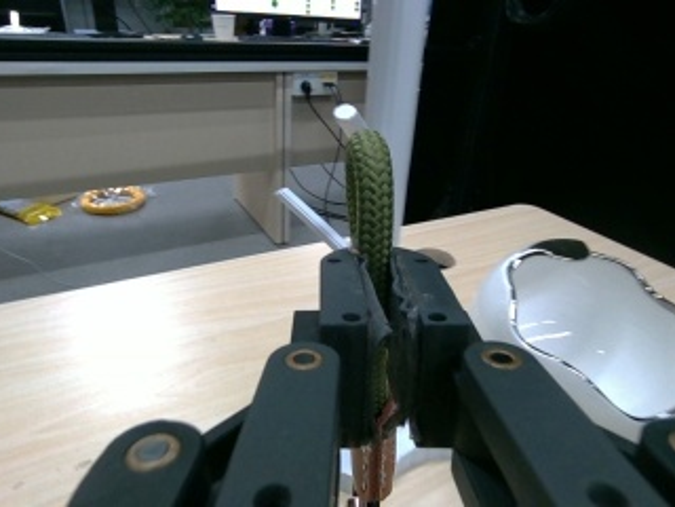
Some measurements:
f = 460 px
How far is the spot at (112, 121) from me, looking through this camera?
The spot at (112, 121) sits about 1404 mm away.
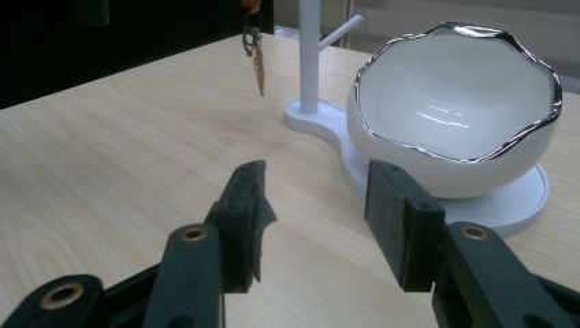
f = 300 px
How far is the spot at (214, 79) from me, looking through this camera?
The spot at (214, 79) sits about 452 mm away.
